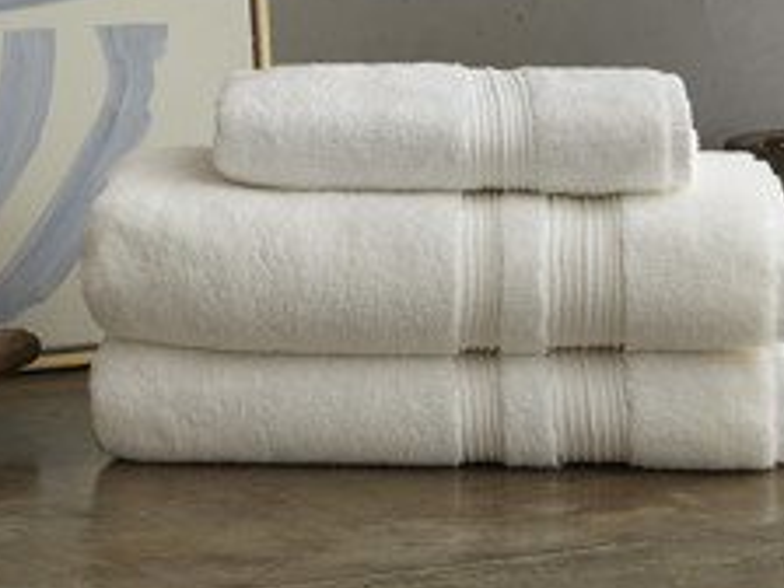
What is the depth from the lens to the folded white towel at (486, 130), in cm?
156.4
